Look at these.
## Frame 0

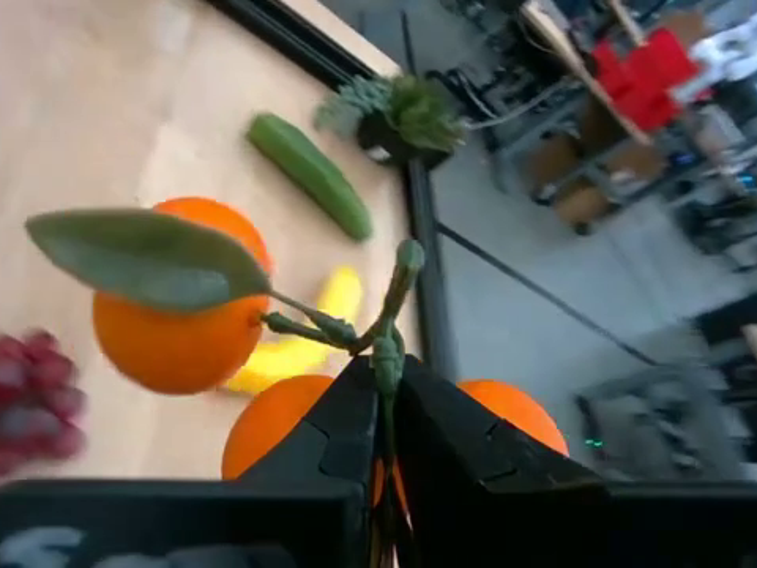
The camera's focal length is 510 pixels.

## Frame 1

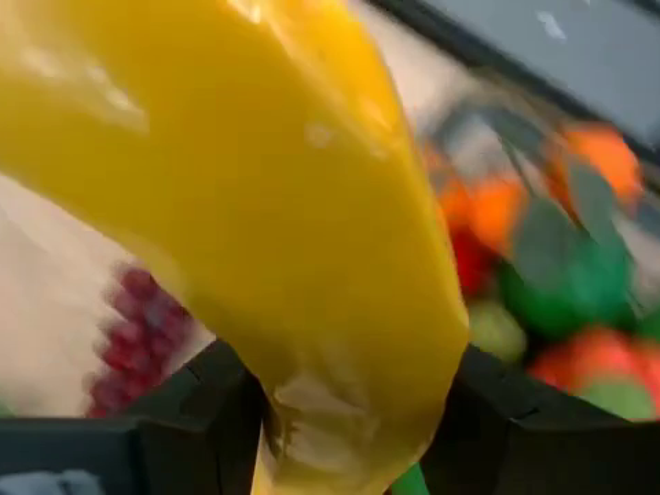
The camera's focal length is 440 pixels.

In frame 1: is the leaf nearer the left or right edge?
right
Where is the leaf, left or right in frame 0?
left
